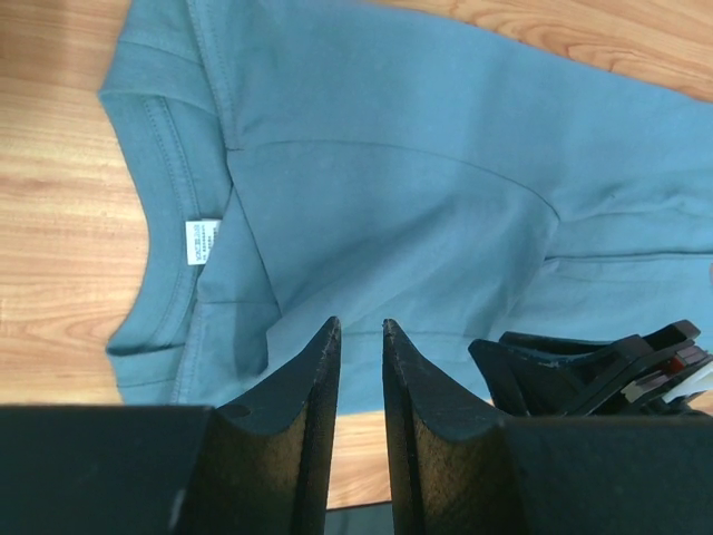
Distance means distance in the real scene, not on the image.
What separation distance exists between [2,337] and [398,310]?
0.24m

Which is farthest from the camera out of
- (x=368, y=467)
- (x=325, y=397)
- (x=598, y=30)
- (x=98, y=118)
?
(x=368, y=467)

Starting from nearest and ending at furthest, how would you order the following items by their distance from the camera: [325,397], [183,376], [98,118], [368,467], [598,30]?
1. [325,397]
2. [98,118]
3. [183,376]
4. [598,30]
5. [368,467]

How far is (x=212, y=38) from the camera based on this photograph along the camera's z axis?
210 mm

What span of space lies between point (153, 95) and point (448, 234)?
7.63 inches

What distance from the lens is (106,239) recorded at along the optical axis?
239mm

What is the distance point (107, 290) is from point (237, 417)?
0.728 feet

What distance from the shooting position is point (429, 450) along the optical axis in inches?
1.73

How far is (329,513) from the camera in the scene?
14.12 inches

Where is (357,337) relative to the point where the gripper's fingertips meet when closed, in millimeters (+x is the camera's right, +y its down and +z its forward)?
(-4, 26, 156)

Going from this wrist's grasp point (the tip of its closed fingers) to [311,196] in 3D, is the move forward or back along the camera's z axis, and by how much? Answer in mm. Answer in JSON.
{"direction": "forward", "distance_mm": 110}

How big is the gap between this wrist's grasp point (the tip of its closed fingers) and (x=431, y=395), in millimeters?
67

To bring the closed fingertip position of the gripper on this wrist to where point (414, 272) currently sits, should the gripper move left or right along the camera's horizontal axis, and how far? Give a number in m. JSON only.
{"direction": "right", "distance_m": 0.035}

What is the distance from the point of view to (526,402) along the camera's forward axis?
0.867ft

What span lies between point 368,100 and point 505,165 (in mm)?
107

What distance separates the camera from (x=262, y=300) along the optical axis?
0.27 meters

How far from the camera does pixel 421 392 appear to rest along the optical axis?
0.275 feet

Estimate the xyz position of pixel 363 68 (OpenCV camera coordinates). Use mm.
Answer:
(0, -113, 241)

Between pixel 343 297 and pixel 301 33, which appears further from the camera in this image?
pixel 343 297

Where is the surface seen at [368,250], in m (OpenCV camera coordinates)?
(0.003, -0.013, 0.283)

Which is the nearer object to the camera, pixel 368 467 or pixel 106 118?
pixel 106 118

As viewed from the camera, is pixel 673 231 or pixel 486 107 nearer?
pixel 486 107

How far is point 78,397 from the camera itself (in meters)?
0.26

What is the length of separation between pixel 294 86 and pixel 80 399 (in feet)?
0.75

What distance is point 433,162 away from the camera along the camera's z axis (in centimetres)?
27.5

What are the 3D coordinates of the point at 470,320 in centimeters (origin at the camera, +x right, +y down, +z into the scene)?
(8.1, 3.8, 33.0)

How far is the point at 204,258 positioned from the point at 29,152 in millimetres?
98
